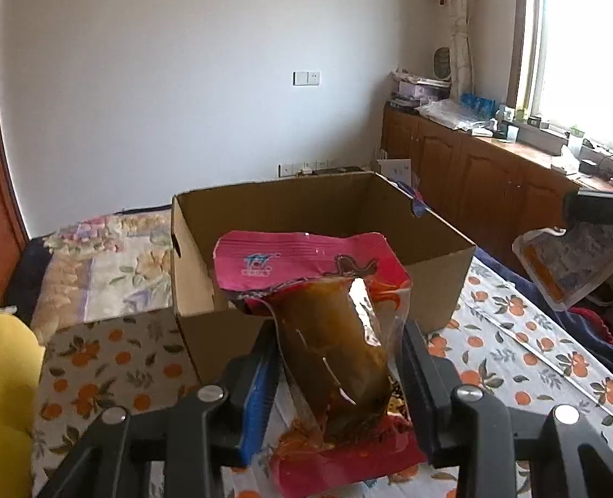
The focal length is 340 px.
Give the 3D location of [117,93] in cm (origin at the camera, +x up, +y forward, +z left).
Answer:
(85.4, 151.9, 108.6)

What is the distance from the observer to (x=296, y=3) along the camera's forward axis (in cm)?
160.2

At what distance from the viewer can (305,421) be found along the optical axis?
0.314 feet

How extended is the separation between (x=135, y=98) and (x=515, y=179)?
2039 millimetres

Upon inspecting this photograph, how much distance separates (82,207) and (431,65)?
2.602 meters

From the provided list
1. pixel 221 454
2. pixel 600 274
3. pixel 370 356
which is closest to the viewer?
pixel 221 454

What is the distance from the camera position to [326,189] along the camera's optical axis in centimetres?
49.2

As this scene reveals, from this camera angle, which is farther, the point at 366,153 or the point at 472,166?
the point at 366,153

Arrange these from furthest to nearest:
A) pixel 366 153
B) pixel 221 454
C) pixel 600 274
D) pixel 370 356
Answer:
pixel 366 153, pixel 600 274, pixel 370 356, pixel 221 454

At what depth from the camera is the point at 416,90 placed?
188.6cm

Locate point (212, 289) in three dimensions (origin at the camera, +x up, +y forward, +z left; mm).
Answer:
(-57, 453, 132)

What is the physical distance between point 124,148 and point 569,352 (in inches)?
82.81

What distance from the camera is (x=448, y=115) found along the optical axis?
1.686 metres

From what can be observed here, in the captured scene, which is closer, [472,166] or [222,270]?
[222,270]

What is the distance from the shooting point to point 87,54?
131.7cm

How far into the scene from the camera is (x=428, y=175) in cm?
191.9

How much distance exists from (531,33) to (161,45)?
2129 mm

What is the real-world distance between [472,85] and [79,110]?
2.413m

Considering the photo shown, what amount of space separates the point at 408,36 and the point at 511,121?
38.71 inches

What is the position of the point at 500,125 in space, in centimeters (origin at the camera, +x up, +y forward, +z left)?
(69.7, 155.8, -107.7)

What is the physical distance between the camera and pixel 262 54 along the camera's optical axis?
172.0 centimetres

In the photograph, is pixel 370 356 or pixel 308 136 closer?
pixel 370 356

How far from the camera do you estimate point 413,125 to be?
6.360 feet
